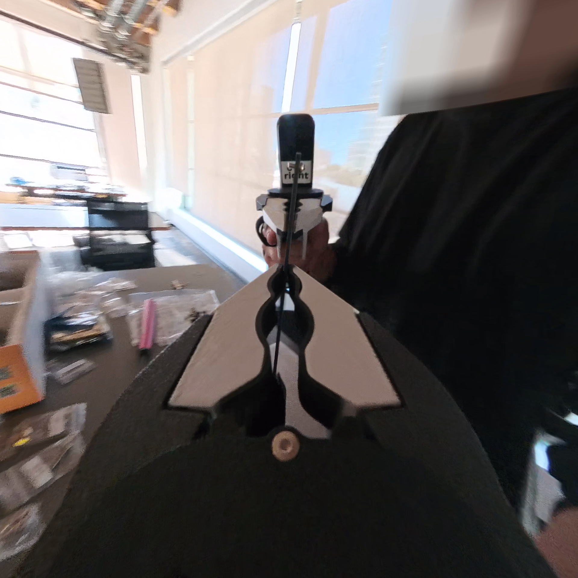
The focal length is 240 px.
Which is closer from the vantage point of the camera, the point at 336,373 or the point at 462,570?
the point at 462,570

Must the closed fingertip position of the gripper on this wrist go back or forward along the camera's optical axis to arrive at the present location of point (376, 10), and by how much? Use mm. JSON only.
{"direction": "forward", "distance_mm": 1534}

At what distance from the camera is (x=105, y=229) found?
189.7cm

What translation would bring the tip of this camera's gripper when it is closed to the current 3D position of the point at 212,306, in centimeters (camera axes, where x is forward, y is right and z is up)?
(40.1, -17.6, -5.3)

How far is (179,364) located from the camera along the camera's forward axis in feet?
0.24

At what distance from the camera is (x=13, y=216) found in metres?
1.83

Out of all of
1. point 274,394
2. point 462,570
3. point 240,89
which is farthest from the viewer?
point 240,89

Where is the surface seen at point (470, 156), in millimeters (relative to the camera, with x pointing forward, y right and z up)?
(281, 210, 154)

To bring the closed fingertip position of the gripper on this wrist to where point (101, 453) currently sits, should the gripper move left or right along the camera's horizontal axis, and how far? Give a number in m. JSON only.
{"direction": "left", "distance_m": 0.041}

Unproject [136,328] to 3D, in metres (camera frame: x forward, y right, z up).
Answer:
(0.442, -0.279, -0.072)

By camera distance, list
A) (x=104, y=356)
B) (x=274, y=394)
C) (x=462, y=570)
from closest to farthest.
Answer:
(x=462, y=570) < (x=274, y=394) < (x=104, y=356)

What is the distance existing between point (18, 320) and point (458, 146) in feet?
1.91

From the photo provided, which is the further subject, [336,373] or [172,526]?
[336,373]

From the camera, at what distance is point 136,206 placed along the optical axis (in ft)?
6.36

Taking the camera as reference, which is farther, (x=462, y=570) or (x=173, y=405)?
(x=173, y=405)

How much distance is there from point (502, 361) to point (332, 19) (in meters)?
2.77

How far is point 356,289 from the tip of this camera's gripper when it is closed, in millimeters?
287

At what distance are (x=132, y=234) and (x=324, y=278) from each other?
8.033ft

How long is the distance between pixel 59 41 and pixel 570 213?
6845mm

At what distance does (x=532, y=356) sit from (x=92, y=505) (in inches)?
13.45

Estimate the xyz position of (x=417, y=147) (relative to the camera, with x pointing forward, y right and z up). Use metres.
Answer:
(0.336, 0.178, 0.196)

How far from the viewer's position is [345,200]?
2.16 metres

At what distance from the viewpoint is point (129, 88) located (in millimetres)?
4734

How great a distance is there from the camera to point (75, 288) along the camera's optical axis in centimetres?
49.9

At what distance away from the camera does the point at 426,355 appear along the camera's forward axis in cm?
31.3

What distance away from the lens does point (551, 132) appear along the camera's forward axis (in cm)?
22.9

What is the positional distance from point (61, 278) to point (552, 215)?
74.6 centimetres
